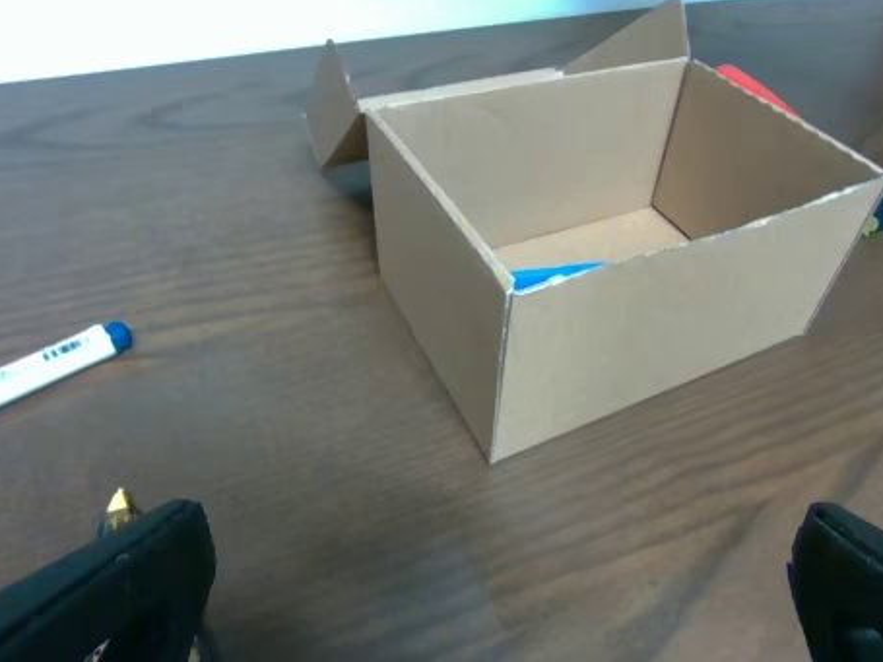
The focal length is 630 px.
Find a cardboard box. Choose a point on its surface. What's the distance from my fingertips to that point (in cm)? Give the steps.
Where the fingertips would meet: at (490, 536), depth ≈ 9.5 cm
Cardboard box: at (612, 160), depth ≈ 37.8 cm
Ahead = object depth - fingertip depth = 37.8 - 9.5 = 28.3 cm
Right of the fingertips ≈ 7.0 cm
Down from the fingertips ≈ -12.6 cm
Distance = sqrt(ahead^2 + right^2 + down^2) = sqrt(28.3^2 + 7.0^2 + (-12.6)^2) = 31.8 cm
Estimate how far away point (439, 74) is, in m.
0.550
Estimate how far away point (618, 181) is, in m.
0.391
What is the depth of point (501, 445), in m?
0.264
